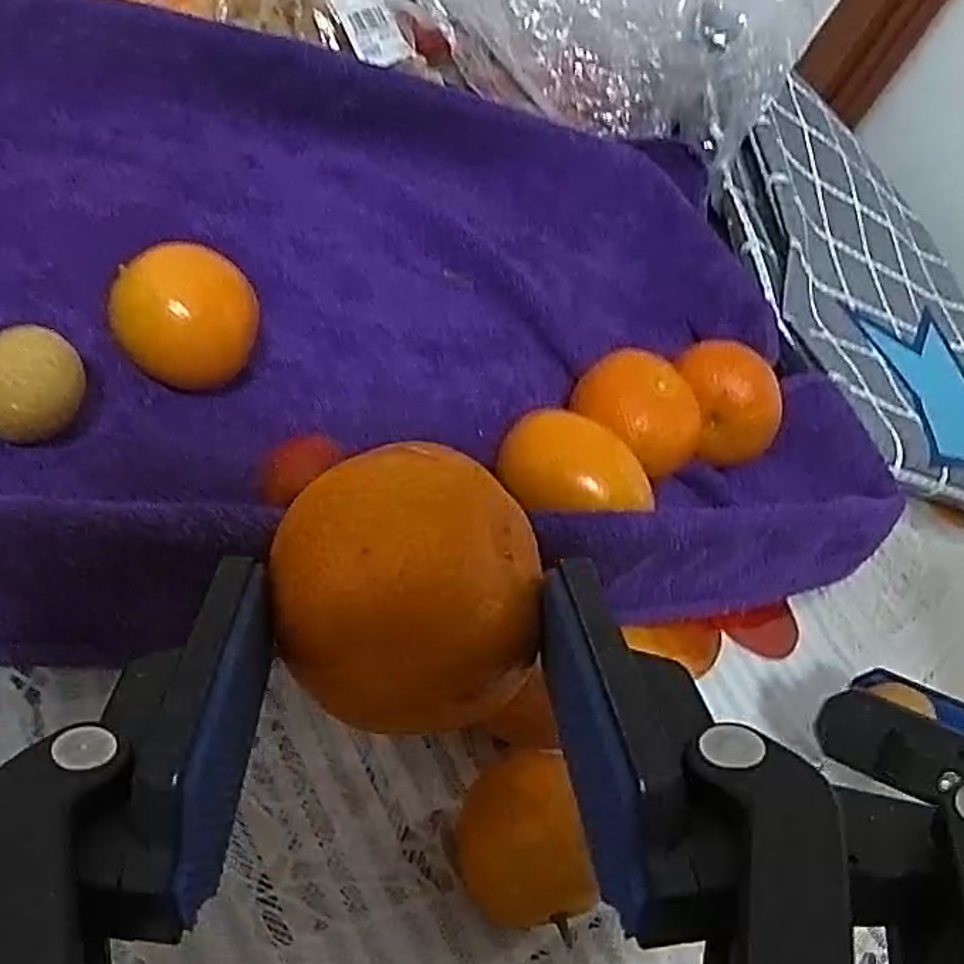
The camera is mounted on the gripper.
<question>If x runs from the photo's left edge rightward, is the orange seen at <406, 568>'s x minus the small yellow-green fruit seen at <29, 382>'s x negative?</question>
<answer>no</answer>
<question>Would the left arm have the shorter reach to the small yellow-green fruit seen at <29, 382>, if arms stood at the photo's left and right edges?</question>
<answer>yes</answer>
